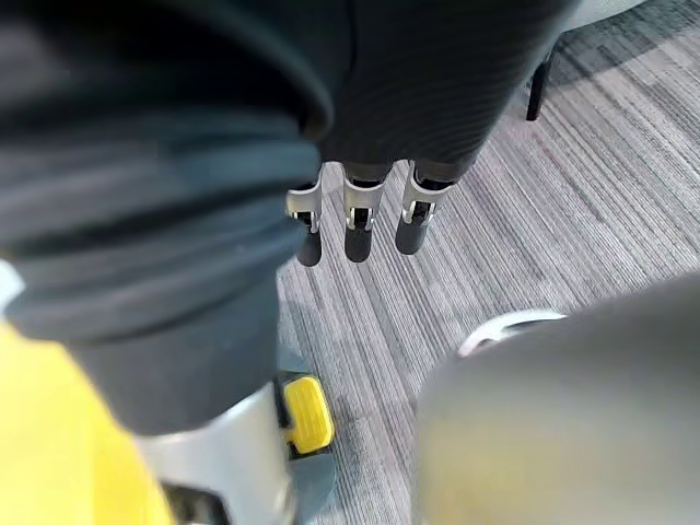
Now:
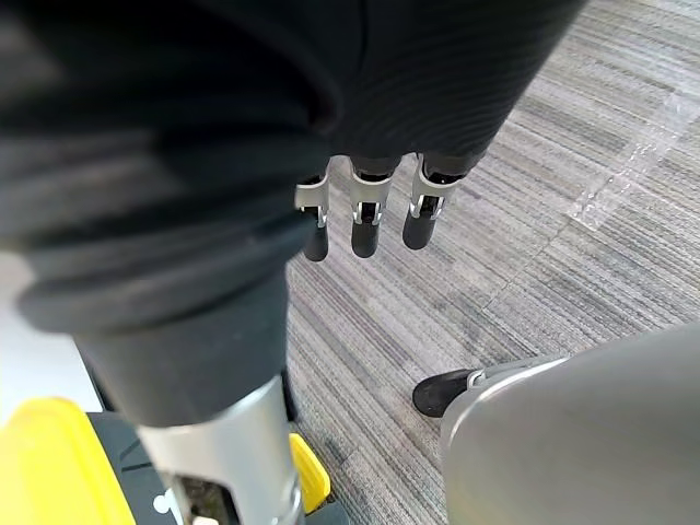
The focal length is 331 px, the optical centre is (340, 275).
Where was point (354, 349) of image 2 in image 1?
[398, 325]
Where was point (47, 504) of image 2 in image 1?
hidden
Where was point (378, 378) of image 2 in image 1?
[412, 363]
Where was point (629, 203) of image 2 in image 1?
out of view
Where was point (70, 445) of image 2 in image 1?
hidden
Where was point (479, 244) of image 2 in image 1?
[579, 272]
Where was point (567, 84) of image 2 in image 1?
out of view
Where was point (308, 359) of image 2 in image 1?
[350, 316]
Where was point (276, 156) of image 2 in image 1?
on the gripper
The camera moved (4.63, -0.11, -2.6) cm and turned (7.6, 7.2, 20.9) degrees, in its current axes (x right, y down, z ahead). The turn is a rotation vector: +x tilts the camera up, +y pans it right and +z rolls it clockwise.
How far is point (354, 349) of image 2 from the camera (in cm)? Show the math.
In image 1: (398, 325)
Lens distortion: small
With the camera's turn undone = (398, 325) rotated by (-7.6, -7.2, -20.9) degrees = (380, 352)
Shift in x = 380 - 354 = 26 px
Pixels from centre = 380 - 340 = 40 px
Depth = (focal length × move right - pixels from centre × move ahead) / shift = (331 × 4.63 - 40 × (-2.6)) / 26 = (1532.53 - (-104)) / 26 = 1636.53 / 26 = 62.9 cm
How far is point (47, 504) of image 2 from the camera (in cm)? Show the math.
In image 1: hidden, so can't triangulate
Depth by eye ≈ 25.8 cm
